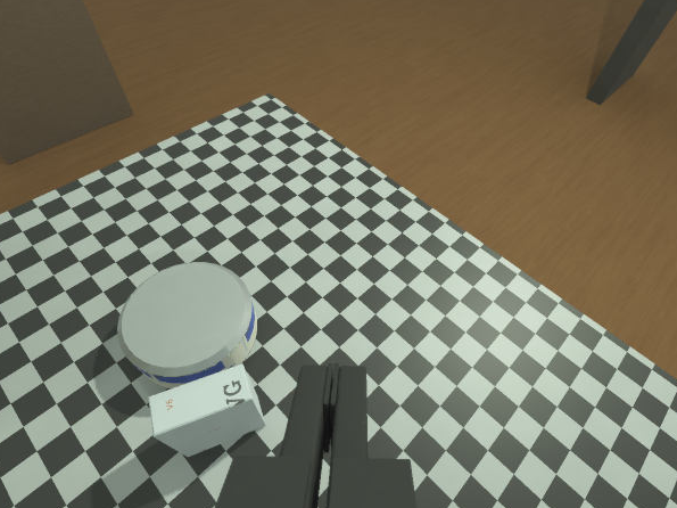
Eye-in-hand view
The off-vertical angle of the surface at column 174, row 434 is 1 deg.
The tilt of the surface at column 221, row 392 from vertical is 90 deg.
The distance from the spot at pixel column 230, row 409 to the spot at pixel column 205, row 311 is 8 centimeters.
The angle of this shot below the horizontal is 53 deg.
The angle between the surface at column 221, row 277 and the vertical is 88 deg.
